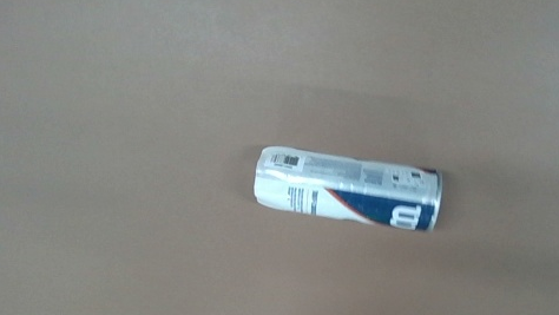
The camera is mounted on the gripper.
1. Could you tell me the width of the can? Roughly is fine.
0.07 m
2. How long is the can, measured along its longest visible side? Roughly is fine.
0.21 m
